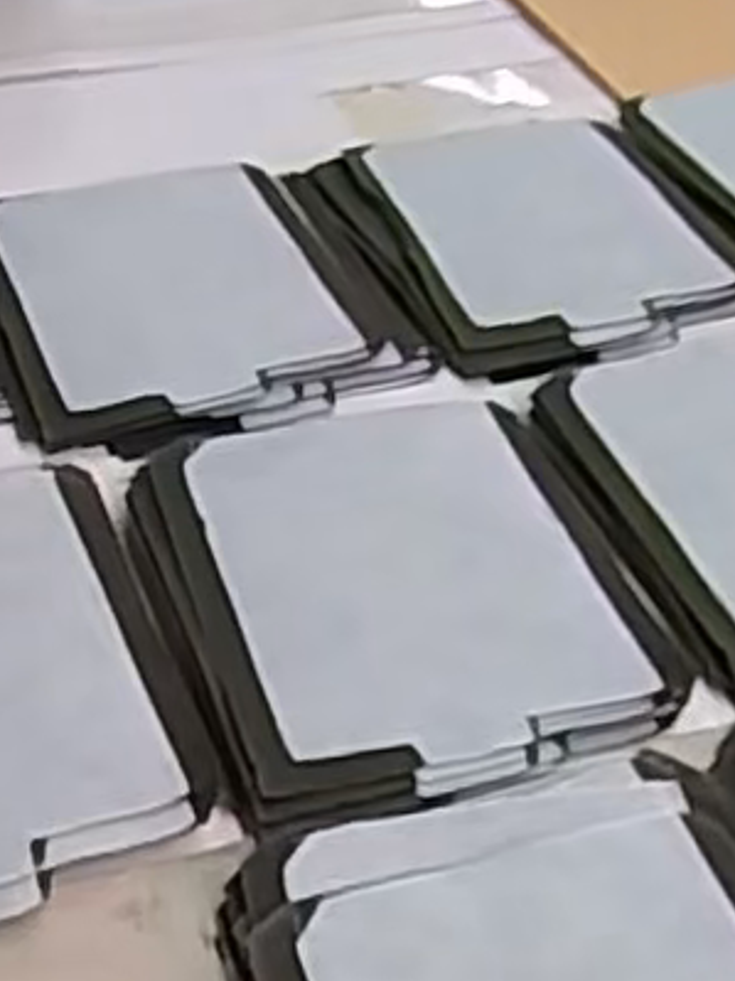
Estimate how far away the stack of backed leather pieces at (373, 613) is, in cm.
47.1
